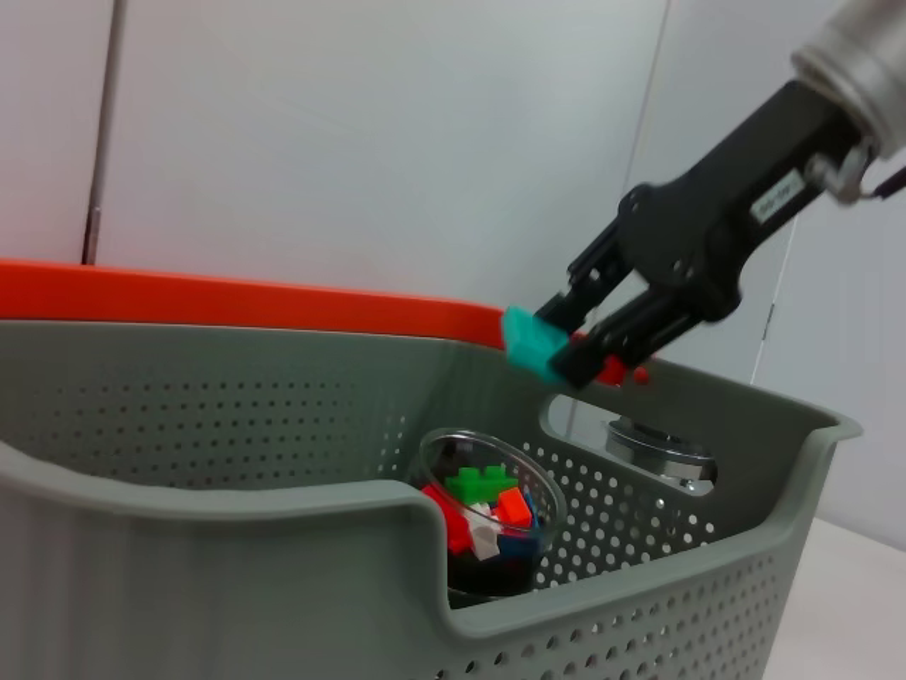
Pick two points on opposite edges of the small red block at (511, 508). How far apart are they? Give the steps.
Actual span ≈ 1.7 cm
Opposite edges: (503, 492), (520, 526)
Span in the image = √((520 − 503)² + (526 − 492)²) = 38 px
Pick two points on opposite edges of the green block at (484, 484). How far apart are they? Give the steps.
Actual span ≈ 3.2 cm
Opposite edges: (446, 487), (517, 483)
Span in the image = √((517 − 446)² + (487 − 483)²) = 71 px
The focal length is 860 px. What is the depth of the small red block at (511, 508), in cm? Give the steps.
Depth = focal length × actual span ÷ span in the image = 860 × 1.7 ÷ 38 = 38.5 cm
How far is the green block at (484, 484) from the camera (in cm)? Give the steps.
Depth = focal length × actual span ÷ span in the image = 860 × 3.2 ÷ 71 = 38.8 cm
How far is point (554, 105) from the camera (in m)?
0.582
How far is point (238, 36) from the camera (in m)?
0.410
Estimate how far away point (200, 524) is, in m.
0.153
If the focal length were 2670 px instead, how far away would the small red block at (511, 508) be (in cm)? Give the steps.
Depth = focal length × actual span ÷ span in the image = 2670 × 1.7 ÷ 38 = 119.4 cm
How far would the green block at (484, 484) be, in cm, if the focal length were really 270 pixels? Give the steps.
Depth = focal length × actual span ÷ span in the image = 270 × 3.2 ÷ 71 = 12.2 cm
